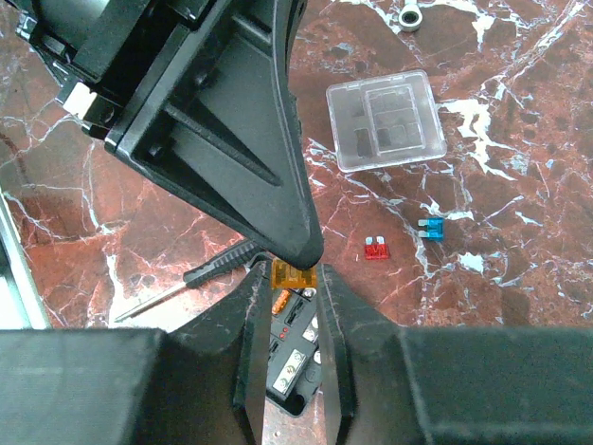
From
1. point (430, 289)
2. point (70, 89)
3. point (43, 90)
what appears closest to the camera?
point (70, 89)

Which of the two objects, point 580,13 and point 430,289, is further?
point 580,13

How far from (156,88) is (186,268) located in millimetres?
218

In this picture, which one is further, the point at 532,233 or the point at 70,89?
the point at 532,233

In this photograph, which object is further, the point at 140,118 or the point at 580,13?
the point at 580,13

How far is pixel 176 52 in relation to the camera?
0.122 m

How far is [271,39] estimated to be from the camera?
0.411ft

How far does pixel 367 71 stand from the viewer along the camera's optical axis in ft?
1.150

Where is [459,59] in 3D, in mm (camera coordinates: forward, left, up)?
(340, -151, 150)

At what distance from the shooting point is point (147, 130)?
0.125m

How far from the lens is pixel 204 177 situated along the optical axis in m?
0.141

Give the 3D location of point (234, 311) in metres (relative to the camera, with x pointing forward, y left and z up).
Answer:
(0.093, 0.016, -0.022)

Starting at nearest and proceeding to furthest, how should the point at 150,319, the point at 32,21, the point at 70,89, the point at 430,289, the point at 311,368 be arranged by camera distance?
the point at 70,89 → the point at 32,21 → the point at 311,368 → the point at 430,289 → the point at 150,319

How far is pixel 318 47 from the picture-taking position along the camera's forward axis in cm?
36.6

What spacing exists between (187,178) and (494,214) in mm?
254

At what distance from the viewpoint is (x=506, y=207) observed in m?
0.296

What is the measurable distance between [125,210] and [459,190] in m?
0.296

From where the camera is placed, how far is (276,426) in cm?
27.1

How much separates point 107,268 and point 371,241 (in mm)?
232

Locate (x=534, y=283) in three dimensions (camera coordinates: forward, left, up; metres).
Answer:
(0.276, -0.179, -0.046)

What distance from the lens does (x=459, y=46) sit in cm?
34.4

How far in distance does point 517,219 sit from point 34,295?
1.371 ft

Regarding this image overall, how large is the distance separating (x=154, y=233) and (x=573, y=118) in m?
0.373
